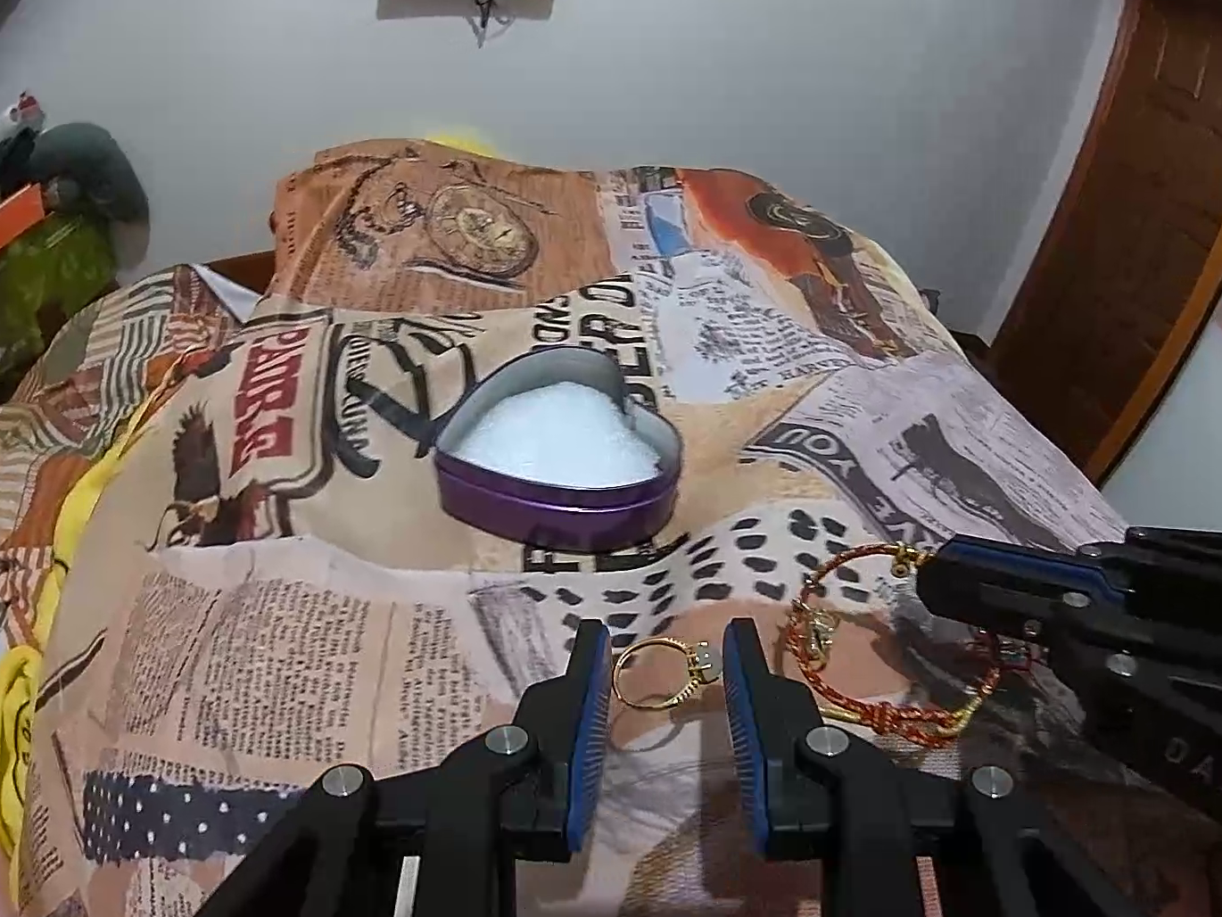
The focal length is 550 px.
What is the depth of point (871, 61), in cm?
111.8
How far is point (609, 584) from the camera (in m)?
0.212
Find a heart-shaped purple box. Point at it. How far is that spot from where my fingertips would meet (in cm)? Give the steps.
Where the fingertips would meet: pixel (668, 641), depth ≈ 13.1 cm
Heart-shaped purple box: pixel (561, 517), depth ≈ 21.0 cm
Ahead = object depth - fingertip depth = 21.0 - 13.1 = 7.9 cm
Right of the fingertips ≈ -4.2 cm
Down from the fingertips ≈ -2.7 cm
Straight-line distance = sqrt(ahead^2 + right^2 + down^2) = sqrt(7.9^2 + (-4.2)^2 + (-2.7)^2) = 9.3 cm
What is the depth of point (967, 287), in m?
1.839
